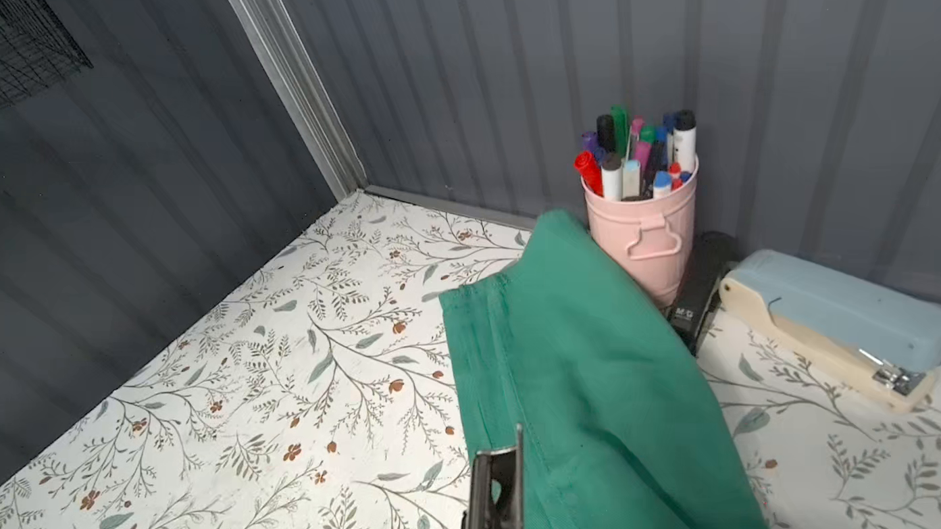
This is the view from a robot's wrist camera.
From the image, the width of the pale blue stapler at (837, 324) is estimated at 6.5 cm.
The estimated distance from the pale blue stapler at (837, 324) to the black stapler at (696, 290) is 10.0 cm.
